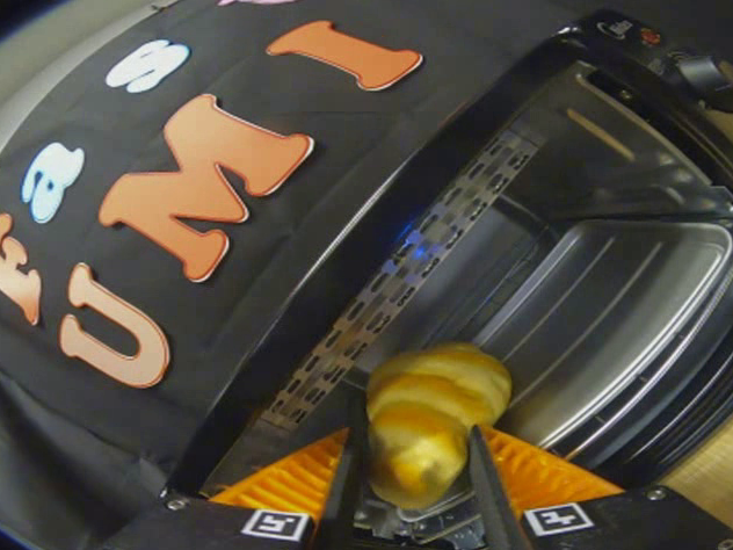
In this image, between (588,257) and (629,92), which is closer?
(629,92)

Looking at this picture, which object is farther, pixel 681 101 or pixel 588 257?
pixel 588 257

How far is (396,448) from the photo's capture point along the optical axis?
12.7 centimetres

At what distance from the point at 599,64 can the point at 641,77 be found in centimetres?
1.7

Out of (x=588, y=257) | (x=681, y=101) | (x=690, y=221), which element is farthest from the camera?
(x=588, y=257)

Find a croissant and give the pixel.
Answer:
(429,415)

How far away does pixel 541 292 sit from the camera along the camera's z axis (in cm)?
21.6

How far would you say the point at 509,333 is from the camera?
0.711 feet

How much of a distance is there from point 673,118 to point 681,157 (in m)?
0.022

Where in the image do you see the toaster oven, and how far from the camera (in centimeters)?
(586, 253), 19.6 centimeters

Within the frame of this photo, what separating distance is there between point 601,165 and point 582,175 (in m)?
0.020

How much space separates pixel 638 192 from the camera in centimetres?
14.8

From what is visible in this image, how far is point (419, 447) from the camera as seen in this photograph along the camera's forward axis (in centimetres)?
12.5

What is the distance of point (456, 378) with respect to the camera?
156 millimetres

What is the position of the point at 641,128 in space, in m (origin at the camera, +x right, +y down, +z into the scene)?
(0.105, -0.070, 0.110)

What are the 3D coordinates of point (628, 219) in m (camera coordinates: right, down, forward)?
(0.142, -0.038, 0.172)

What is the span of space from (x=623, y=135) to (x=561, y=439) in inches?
5.83

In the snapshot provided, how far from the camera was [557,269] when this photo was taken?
215 millimetres

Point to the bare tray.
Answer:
[621,311]

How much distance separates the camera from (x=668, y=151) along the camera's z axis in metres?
0.109
